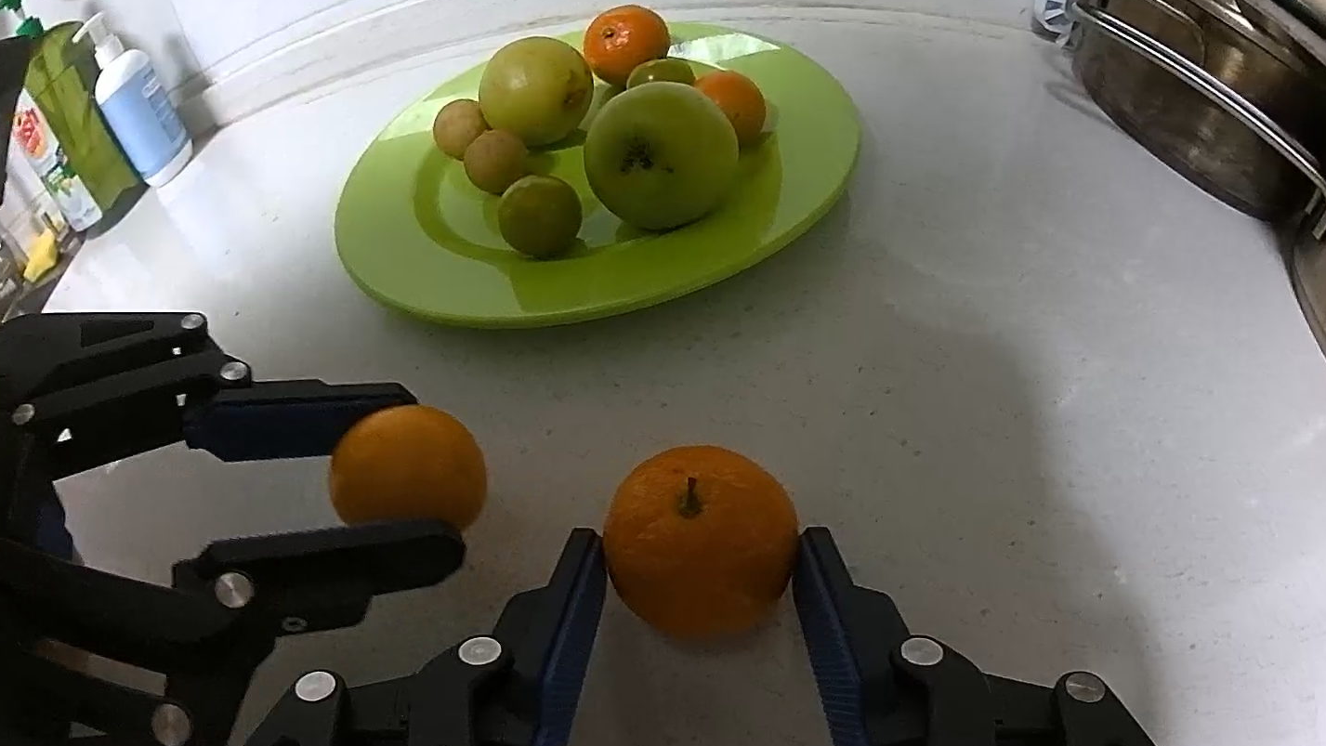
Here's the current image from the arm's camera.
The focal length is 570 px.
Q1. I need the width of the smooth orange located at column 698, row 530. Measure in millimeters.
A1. 38mm

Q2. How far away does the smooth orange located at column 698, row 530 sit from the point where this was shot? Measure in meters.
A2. 0.103m

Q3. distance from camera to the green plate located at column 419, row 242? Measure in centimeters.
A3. 19.2cm

